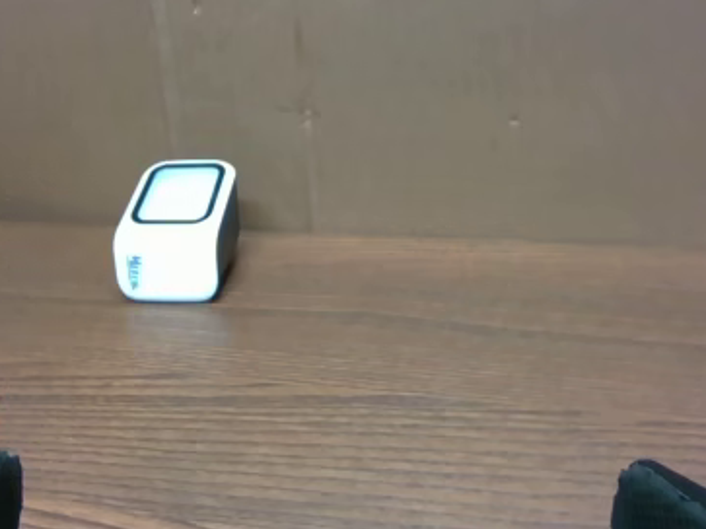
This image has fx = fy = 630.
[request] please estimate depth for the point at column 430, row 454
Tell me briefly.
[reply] That's 36.4 centimeters.
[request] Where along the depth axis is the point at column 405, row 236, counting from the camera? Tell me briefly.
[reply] Roughly 64.4 centimeters from the viewpoint.
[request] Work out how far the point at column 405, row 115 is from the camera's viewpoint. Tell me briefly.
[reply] Roughly 59.1 centimeters from the viewpoint.
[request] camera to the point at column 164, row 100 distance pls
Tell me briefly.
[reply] About 62.6 centimeters.
